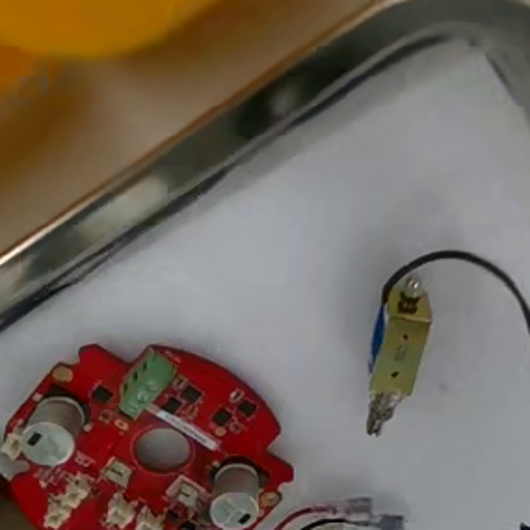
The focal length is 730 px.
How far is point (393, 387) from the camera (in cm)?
22.6
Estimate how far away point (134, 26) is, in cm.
12.8
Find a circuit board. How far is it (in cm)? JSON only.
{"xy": [97, 445], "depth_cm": 24.3}
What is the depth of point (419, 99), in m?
0.20
